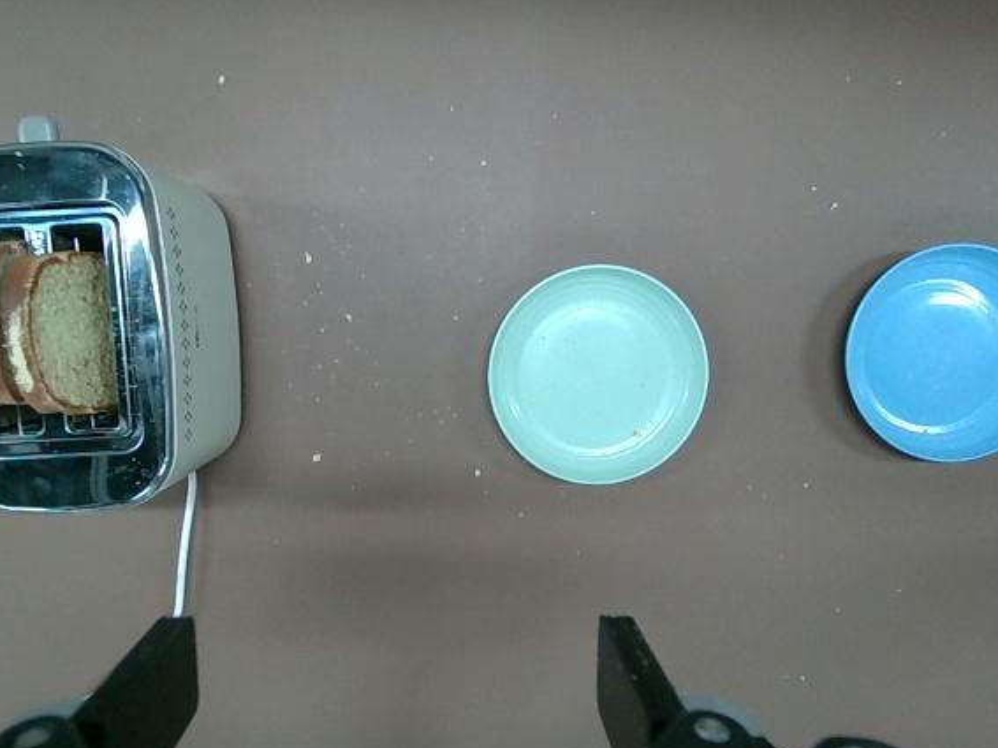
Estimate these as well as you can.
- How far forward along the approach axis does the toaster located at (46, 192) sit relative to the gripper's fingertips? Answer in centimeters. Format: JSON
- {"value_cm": 29.2}
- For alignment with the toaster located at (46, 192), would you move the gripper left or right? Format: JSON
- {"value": "left"}
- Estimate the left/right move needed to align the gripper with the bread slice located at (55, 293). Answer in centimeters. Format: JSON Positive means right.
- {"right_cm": -23.4}
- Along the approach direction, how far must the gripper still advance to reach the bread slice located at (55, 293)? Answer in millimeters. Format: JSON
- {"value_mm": 271}
